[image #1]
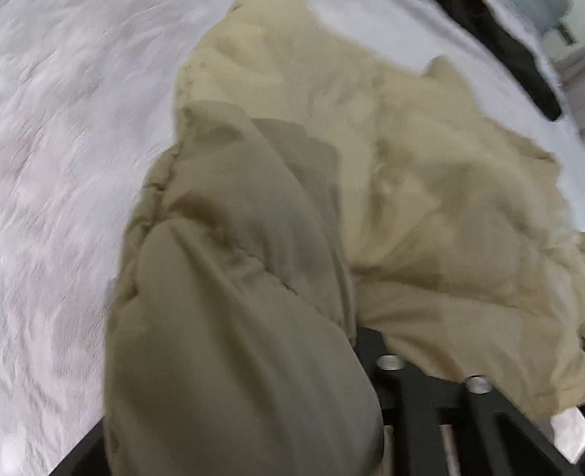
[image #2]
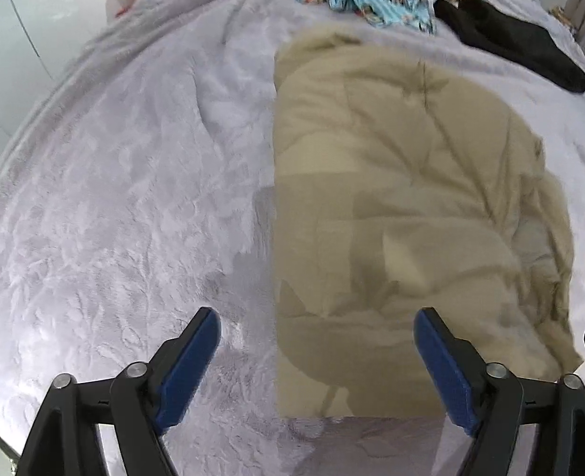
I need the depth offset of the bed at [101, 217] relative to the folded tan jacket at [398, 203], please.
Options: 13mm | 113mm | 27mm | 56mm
113mm
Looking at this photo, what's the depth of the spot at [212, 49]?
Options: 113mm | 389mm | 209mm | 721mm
389mm
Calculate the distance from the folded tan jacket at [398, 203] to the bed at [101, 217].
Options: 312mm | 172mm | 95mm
312mm
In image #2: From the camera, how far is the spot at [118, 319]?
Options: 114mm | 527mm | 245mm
245mm
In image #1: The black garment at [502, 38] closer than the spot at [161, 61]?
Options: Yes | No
No
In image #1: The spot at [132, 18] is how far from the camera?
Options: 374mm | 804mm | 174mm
174mm
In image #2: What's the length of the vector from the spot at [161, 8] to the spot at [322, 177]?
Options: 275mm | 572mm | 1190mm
572mm
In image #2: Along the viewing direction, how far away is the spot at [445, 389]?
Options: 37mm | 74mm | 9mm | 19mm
74mm
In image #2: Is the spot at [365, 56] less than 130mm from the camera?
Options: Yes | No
No
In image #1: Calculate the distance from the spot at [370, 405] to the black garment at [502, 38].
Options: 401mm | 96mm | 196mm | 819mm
819mm
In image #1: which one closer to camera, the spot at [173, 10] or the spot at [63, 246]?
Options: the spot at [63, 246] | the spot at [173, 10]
the spot at [63, 246]
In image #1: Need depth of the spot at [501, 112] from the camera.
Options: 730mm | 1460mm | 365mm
365mm
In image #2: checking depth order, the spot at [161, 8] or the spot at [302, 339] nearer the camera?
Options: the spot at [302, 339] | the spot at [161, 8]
the spot at [302, 339]
